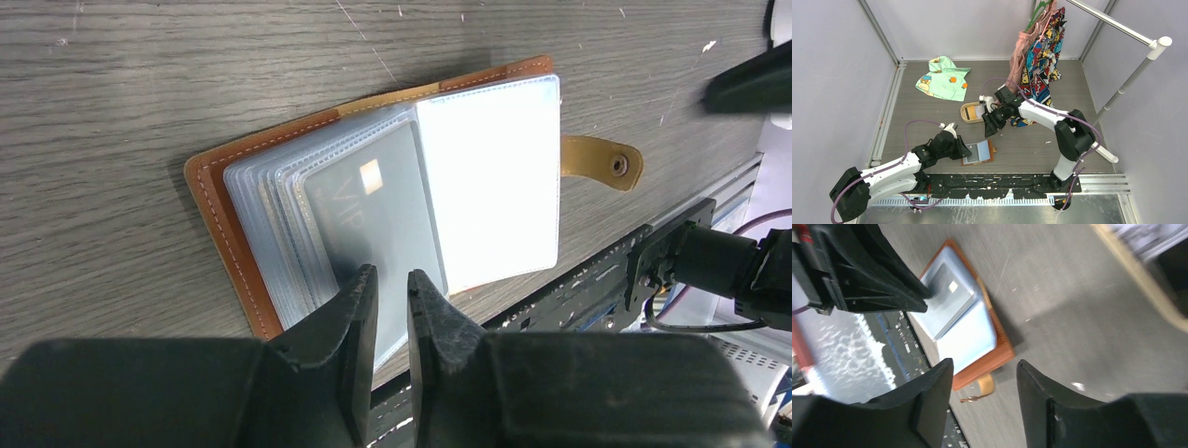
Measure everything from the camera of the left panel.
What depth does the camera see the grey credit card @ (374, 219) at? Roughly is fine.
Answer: About 6 in.
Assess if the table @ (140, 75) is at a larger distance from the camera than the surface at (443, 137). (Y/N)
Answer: N.
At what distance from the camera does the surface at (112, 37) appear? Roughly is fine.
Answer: About 4 in.
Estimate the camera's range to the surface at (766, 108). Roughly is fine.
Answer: About 4 in.
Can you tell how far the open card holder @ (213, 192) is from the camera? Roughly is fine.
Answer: About 5 in.
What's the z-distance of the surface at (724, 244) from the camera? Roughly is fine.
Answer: About 15 in.
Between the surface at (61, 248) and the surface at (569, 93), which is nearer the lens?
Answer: The surface at (61, 248).
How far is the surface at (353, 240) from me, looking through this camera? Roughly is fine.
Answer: About 6 in.
